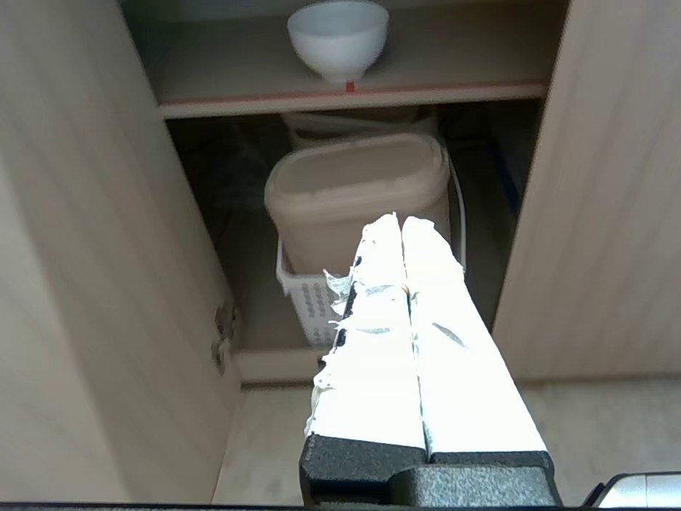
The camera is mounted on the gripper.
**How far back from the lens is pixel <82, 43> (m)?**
0.412 m

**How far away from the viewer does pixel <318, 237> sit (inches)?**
24.1 in

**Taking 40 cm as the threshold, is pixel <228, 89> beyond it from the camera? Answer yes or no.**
yes

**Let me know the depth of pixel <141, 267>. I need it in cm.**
50.0 cm

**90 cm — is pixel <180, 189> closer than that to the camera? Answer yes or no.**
yes

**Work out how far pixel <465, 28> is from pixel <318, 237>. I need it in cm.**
34.1 cm

